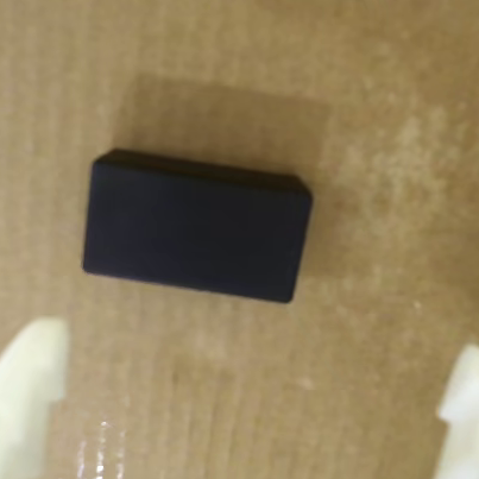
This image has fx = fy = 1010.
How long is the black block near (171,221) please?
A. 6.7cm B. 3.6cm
B. 3.6cm
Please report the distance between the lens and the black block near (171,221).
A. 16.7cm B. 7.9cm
A. 16.7cm
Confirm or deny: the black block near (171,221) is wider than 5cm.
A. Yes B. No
B. No
